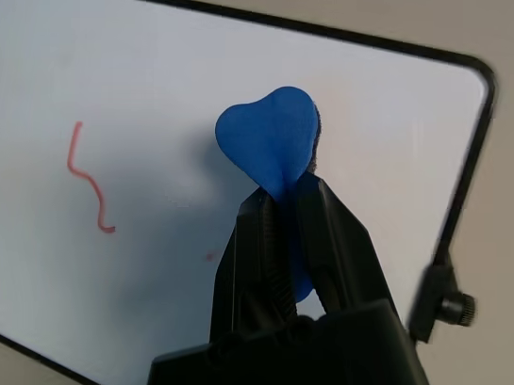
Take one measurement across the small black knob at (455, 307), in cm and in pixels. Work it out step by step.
Physical size ≈ 1.5 cm
Edge pixels: (442, 303), (474, 314)
Size in pixels = √((474 - 442)² + (314 - 303)²) = 34 px
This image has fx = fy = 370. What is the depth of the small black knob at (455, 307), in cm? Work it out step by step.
Distance = focal length · physical size / size in pixels = 370 · 1.5 / 34 = 16.3 cm
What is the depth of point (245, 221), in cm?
10.9
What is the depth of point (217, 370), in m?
0.07
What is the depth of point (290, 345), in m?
0.07
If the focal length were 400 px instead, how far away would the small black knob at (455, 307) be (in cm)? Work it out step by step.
Distance = focal length · physical size / size in pixels = 400 · 1.5 / 34 = 17.6 cm
